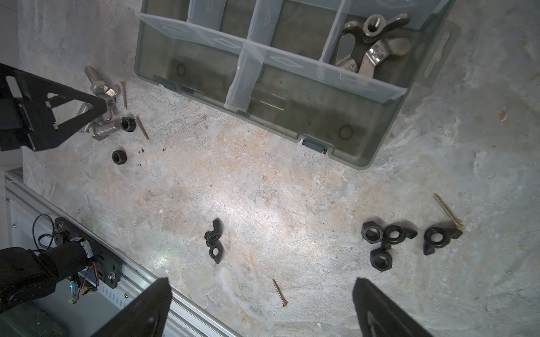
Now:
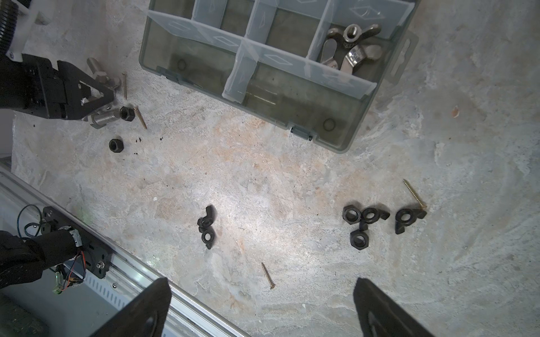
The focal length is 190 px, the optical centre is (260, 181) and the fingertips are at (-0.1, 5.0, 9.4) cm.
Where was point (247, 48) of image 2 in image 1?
[250, 51]
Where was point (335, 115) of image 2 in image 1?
[353, 122]
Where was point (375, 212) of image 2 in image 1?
[400, 231]
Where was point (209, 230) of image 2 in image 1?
[217, 244]
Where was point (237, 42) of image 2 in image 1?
[239, 44]
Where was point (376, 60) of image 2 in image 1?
[403, 56]
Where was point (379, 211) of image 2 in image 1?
[405, 230]
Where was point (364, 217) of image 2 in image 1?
[386, 236]
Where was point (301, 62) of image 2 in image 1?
[314, 65]
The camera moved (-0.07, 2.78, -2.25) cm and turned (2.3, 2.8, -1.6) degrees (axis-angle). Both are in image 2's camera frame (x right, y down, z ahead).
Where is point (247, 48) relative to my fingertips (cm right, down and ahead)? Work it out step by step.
In image 1: (250, 51)
Lens distortion: small, but non-square pixels can throw off triangulation
Depth by eye ≈ 21.8 cm
Right of the camera ≈ -1.6 cm
Down from the camera ≈ -14.4 cm
Offset = (right, down, depth) - fingertips = (-1.6, -14.4, 21.8) - (-0.1, 5.0, 9.4) = (-1.5, -19.4, 12.4) cm
Would closing now pinch that exact spot? no
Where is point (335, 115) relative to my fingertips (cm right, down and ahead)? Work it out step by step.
In image 1: (353, 122)
Lens distortion: small, but non-square pixels can throw off triangulation
Depth by eye ≈ 24.4 cm
Right of the camera ≈ 9.7 cm
Down from the camera ≈ -8.0 cm
Offset = (right, down, depth) - fingertips = (9.7, -8.0, 24.4) - (-0.1, 5.0, 9.4) = (9.8, -13.0, 15.0) cm
Would closing now pinch that exact spot? no
